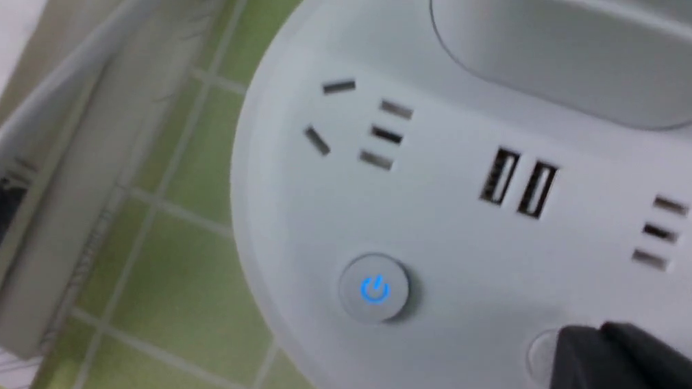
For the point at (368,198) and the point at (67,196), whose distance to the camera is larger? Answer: The point at (67,196)
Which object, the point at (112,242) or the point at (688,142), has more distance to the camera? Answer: The point at (112,242)
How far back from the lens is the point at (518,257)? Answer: 0.139 m
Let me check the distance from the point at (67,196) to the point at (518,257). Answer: 0.124 m
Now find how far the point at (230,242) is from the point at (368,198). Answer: 0.052 m
